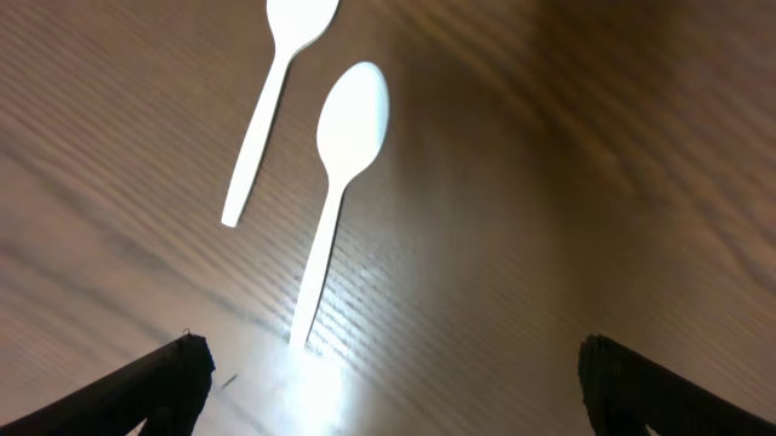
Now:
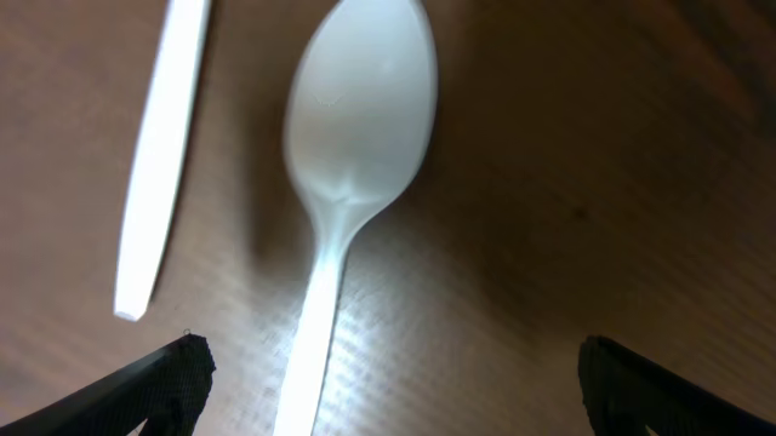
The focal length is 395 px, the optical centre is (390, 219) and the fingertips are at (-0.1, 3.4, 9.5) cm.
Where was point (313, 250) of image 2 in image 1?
[326, 192]
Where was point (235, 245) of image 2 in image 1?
[286, 190]
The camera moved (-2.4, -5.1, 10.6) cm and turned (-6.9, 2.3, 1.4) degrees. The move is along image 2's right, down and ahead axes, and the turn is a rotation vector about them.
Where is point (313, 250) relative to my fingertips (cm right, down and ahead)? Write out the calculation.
Match in image 1: (326, 192)
Lens distortion: small
With the camera's turn undone = (326, 192) rotated by (6.9, -2.3, -1.4) degrees = (307, 145)
Disparity in y = 145 - 250 = -105 px
Pixels from centre = 145 - 219 = -74 px
Depth = (focal length * move down - pixels from centre * move ahead) / disparity = (395 * (-5.1) - (-74) * 10.6) / (-105) = (-2014.5 - (-784.4)) / (-105) = -1230.1 / (-105) = 11.7 cm
Right of the camera = (x - centre x) * depth / focal length = (313 - 390) * 11.7 / 395 = -2.3 cm
Down from the camera = (y - centre y) * depth / focal length = (250 - 219) * 11.7 / 395 = 0.9 cm
From the fingertips = (right, down, depth) - fingertips = (-2.3, 0.9, 11.7) - (-0.1, 3.4, 9.5) = (-2.2, -2.5, 2.2) cm
Between the fingers? no
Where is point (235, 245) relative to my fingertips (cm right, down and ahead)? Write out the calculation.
Match in image 1: (286, 190)
Lens distortion: small
With the camera's turn undone = (286, 190) rotated by (6.9, -2.3, -1.4) degrees = (266, 144)
Disparity in y = 144 - 245 = -101 px
Pixels from centre = 144 - 219 = -75 px
Depth = (focal length * move down - pixels from centre * move ahead) / disparity = (395 * (-5.1) - (-75) * 10.6) / (-101) = (-2014.5 - (-795)) / (-101) = -1219.5 / (-101) = 12.1 cm
Right of the camera = (x - centre x) * depth / focal length = (235 - 390) * 12.1 / 395 = -4.7 cm
Down from the camera = (y - centre y) * depth / focal length = (245 - 219) * 12.1 / 395 = 0.8 cm
From the fingertips = (right, down, depth) - fingertips = (-4.7, 0.8, 12.1) - (-0.1, 3.4, 9.5) = (-4.6, -2.6, 2.6) cm
Between the fingers? no
